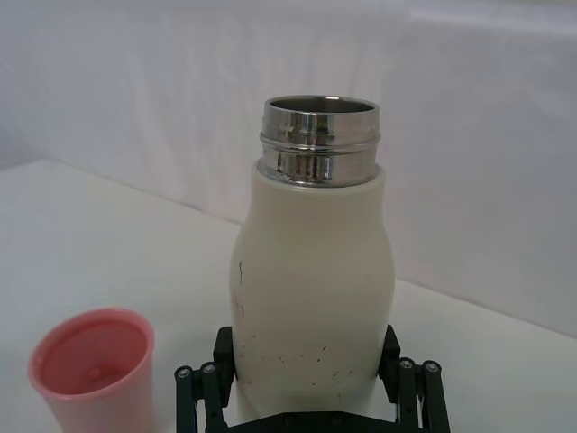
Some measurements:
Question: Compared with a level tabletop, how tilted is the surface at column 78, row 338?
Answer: 80 deg

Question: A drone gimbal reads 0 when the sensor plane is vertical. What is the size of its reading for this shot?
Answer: 29 deg

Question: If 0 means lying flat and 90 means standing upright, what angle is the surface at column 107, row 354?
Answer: 83 deg

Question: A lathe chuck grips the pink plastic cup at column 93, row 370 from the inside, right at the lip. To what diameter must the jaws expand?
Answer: 6.1 cm

